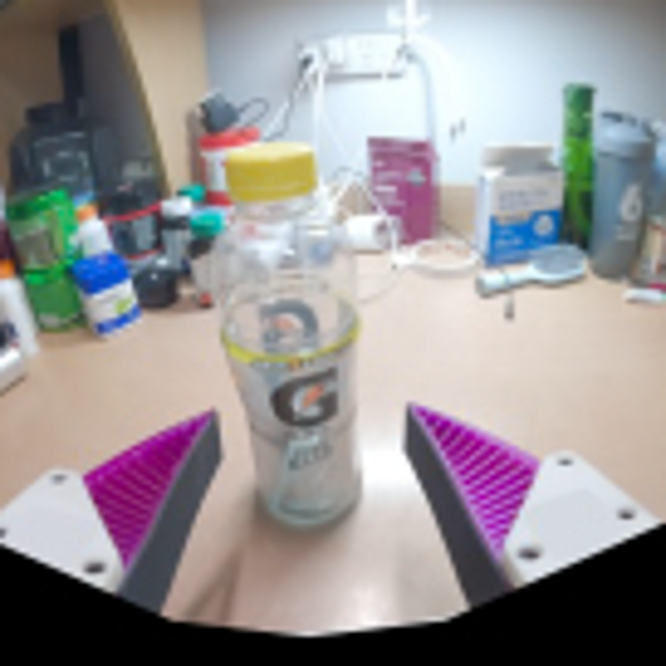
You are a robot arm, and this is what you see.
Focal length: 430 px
Estimate, in the real 3D scene, the distance from pixel (x=653, y=90) to the Gatorade bottle at (x=291, y=350). Give it in inches. 34.4
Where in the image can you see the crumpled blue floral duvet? crumpled blue floral duvet not found
how far is pixel (x=183, y=585) from pixel (x=511, y=110) in real life
Give it in inches. 32.3
